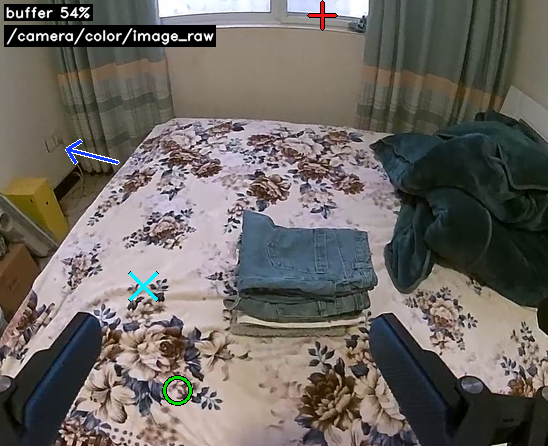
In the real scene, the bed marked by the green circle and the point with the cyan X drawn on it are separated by 0.33 metres, point to point.
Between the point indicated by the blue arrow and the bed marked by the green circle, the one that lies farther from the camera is the point indicated by the blue arrow.
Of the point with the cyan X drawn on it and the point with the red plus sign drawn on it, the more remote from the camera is the point with the red plus sign drawn on it.
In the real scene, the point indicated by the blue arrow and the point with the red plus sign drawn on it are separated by 1.90 metres, point to point.
